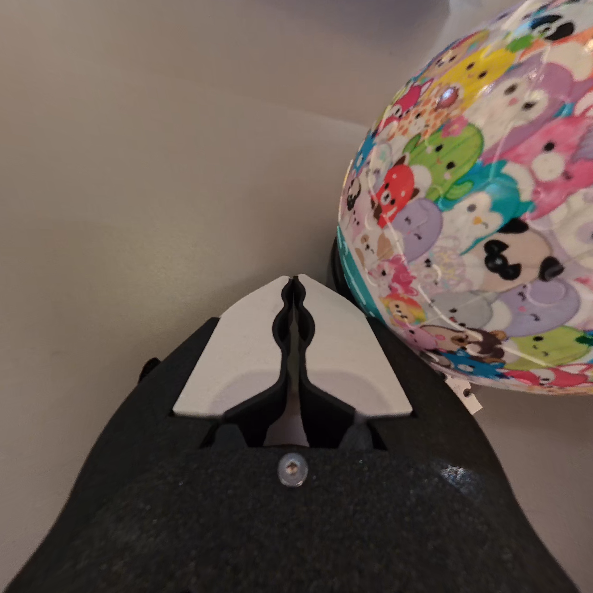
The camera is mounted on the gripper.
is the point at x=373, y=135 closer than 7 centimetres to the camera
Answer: no
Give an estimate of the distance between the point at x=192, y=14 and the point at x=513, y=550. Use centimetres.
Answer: 27.5 centimetres
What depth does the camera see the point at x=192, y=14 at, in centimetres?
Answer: 16.1 centimetres
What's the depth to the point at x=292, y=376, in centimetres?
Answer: 14.1 centimetres
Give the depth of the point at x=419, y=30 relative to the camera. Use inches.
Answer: 8.4 inches
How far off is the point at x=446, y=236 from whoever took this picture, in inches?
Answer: 2.5 inches
